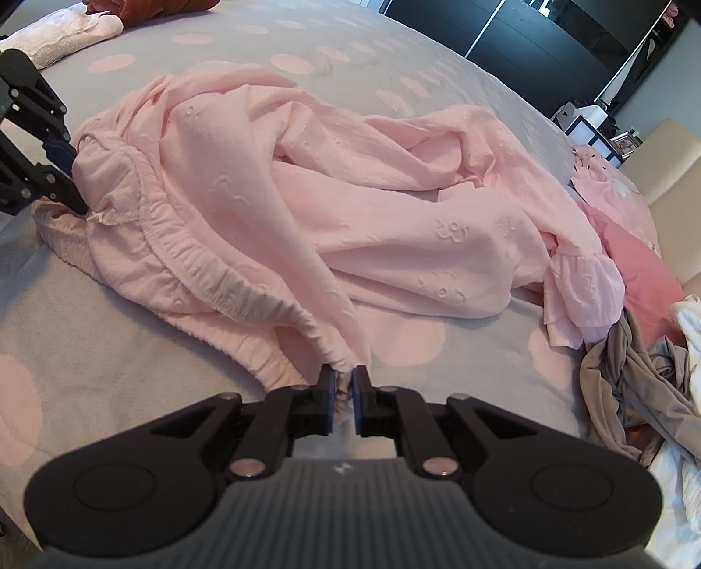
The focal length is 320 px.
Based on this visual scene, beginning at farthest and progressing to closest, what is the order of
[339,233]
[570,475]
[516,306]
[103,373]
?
1. [516,306]
2. [339,233]
3. [103,373]
4. [570,475]

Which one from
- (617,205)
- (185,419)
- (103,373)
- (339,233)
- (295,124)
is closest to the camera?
(185,419)

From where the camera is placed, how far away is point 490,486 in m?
0.048

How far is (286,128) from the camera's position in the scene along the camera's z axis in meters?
0.236

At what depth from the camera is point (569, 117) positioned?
4.127ft

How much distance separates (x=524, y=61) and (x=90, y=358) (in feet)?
8.349

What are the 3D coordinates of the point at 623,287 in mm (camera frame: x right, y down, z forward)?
(281, -7, 245)

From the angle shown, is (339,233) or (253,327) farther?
(339,233)

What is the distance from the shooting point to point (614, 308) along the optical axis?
24.6cm

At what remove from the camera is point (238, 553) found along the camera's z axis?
0.035m

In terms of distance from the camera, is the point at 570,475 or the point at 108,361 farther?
the point at 108,361

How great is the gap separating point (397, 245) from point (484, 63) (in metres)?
2.380

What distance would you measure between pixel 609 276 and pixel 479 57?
7.530ft

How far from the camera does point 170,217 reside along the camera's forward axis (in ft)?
0.498

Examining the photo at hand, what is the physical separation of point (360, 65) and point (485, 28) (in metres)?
1.949

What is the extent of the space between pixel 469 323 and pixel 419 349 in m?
0.061

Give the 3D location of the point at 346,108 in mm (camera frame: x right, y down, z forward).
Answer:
(1, -247, 387)

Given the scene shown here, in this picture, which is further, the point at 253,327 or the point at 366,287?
the point at 366,287

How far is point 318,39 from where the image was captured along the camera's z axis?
533 mm

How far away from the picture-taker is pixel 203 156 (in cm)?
15.3

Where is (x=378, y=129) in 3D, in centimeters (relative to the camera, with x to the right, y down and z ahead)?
(3.4, -17.3, 31.4)

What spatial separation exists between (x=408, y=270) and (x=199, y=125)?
0.533ft

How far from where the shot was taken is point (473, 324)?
0.263m
